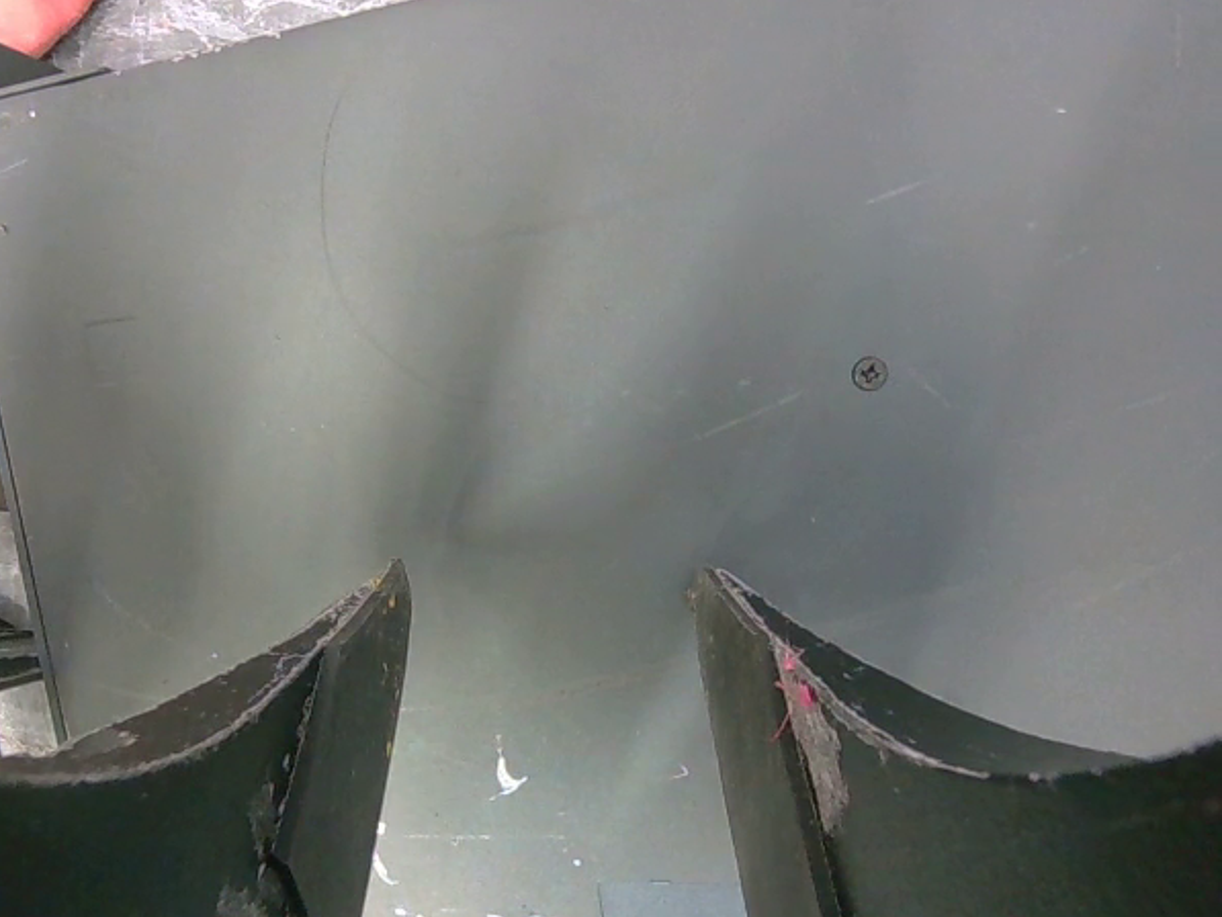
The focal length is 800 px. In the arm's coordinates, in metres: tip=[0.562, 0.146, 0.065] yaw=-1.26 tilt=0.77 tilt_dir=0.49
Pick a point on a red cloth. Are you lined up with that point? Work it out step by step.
Red cloth: at (23, 17)
Going straight down, the gripper lands at: (564, 575)
Gap right in the image ≈ -0.143 m
Gap up in the image ≈ 0.131 m
Image right, in the arm's axes = (cos(yaw), sin(yaw)) = (cos(-1.26), sin(-1.26)) = (0.306, -0.952)
Image up, in the arm's axes = (-sin(yaw), cos(yaw)) = (0.952, 0.306)
Move = gap right * image right + gap up * image up = -0.143 * (0.306, -0.952) + 0.131 * (0.952, 0.306) = (0.081, 0.176) m
Goal = tip + move = (0.562, 0.146) + (0.081, 0.176) = (0.643, 0.322) m
Length of the move = sqrt(0.081^2 + 0.176^2) = 0.194 m
Lined up (within 0.02 m)? 0.194 >= 0.02, so no
